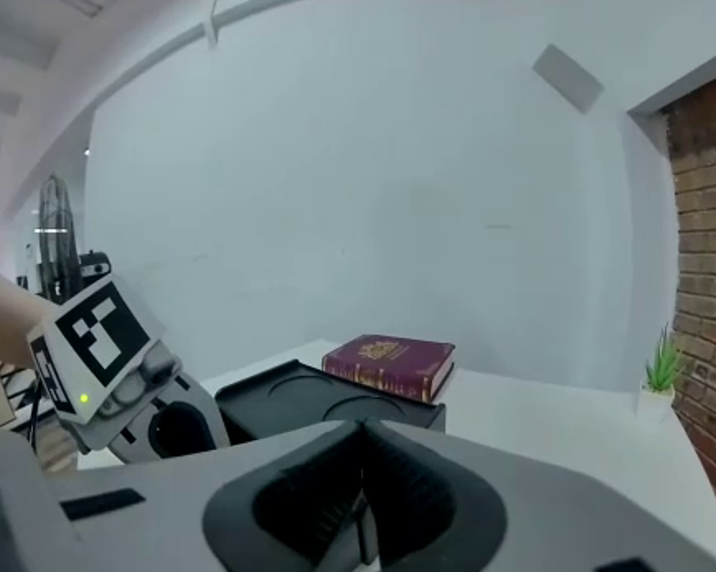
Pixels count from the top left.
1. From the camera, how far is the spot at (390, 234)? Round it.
It's about 82 centimeters away.
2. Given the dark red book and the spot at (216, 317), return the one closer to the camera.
The dark red book is in front.
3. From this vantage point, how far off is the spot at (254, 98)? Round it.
Maybe 86 centimeters.
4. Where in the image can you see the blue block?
This photo doesn't show any blue block.
